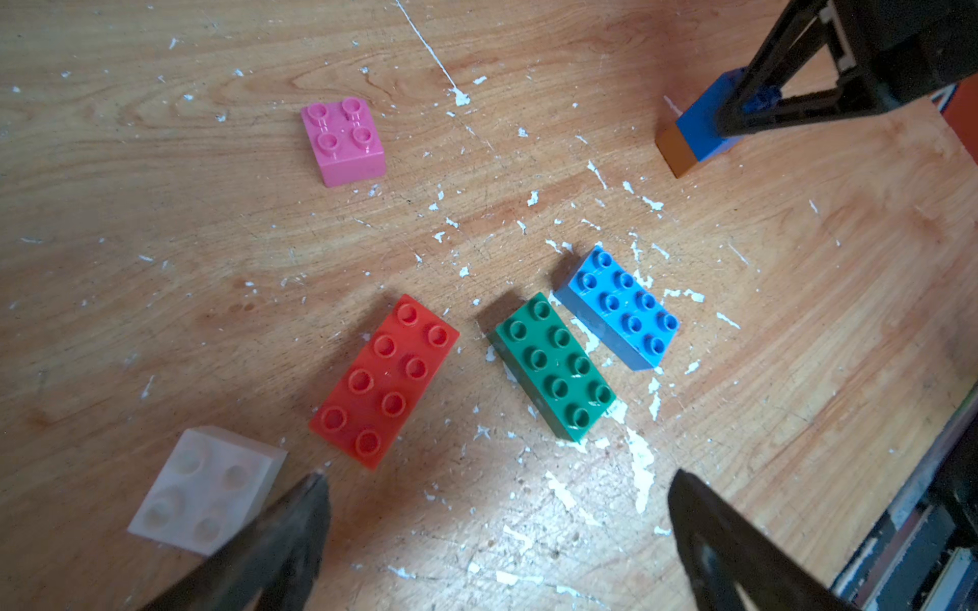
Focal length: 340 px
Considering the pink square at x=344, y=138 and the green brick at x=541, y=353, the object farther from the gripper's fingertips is the pink square.
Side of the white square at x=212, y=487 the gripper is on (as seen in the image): right
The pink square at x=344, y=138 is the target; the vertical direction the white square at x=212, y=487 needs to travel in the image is up.
